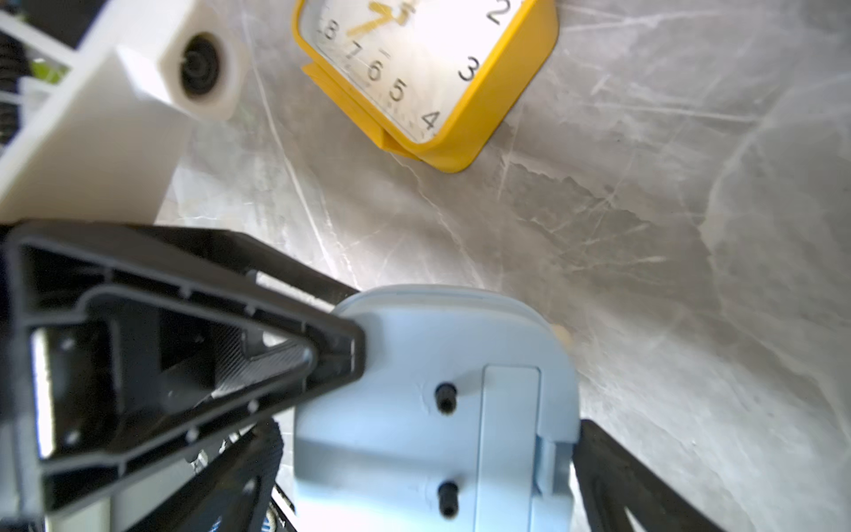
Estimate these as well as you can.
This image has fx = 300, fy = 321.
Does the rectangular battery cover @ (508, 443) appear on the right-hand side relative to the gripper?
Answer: yes
